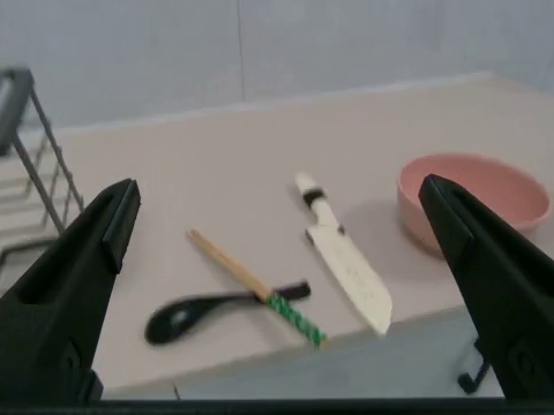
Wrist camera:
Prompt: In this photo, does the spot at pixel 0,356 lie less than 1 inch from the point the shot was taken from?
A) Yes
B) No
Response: B) No

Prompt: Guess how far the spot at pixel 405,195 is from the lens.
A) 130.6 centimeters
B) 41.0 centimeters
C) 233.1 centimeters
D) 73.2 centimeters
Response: B) 41.0 centimeters

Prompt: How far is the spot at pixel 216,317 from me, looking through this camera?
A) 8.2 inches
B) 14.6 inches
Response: B) 14.6 inches

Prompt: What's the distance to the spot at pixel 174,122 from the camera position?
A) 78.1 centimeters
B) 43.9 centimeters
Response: A) 78.1 centimeters

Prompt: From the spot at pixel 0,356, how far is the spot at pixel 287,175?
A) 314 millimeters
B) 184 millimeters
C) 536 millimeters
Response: C) 536 millimeters

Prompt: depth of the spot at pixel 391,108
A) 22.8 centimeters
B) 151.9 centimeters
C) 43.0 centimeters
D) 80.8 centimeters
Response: D) 80.8 centimeters

